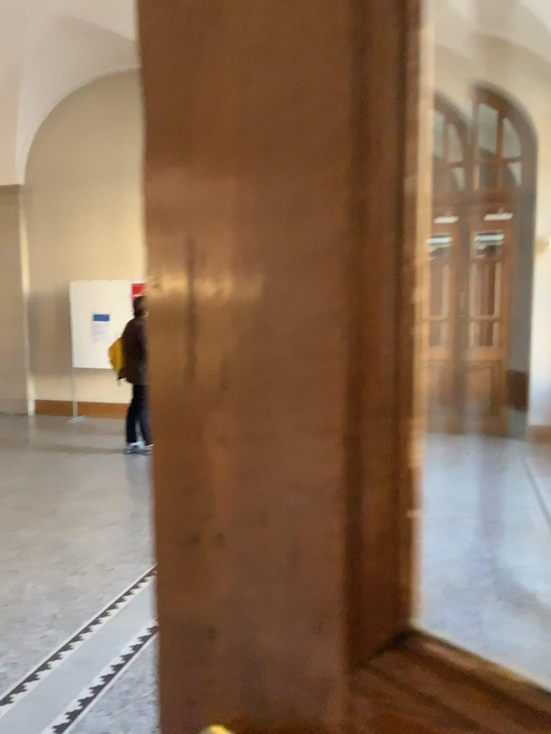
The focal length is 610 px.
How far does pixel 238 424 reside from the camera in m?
0.27

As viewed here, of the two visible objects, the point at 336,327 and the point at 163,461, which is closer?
the point at 336,327

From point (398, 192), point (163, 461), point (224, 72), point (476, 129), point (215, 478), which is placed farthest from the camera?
point (476, 129)

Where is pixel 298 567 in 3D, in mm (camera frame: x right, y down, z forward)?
(10, 86, 250)

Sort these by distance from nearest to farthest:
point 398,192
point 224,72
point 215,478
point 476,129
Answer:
1. point 398,192
2. point 224,72
3. point 215,478
4. point 476,129

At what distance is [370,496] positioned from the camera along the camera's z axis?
0.24m

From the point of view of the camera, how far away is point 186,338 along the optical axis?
297 millimetres

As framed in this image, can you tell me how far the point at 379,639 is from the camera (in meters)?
0.24

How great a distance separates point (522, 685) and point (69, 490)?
5.15m

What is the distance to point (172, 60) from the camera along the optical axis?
28 centimetres

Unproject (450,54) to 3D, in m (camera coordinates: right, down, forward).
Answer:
(0.46, -0.79, 1.58)

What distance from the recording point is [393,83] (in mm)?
218

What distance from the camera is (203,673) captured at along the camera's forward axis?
31 cm

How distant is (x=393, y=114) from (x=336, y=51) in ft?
0.10

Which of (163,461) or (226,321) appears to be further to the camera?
(163,461)

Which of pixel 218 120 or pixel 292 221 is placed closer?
pixel 292 221

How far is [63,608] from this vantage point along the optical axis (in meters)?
3.18

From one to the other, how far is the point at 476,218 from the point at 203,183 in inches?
62.0

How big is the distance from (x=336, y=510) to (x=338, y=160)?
0.13 metres

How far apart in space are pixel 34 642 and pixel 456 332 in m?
2.50

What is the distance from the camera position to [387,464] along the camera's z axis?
23cm

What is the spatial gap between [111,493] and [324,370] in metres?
4.93

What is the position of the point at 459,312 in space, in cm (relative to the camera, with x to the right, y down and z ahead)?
(52, -13, 169)
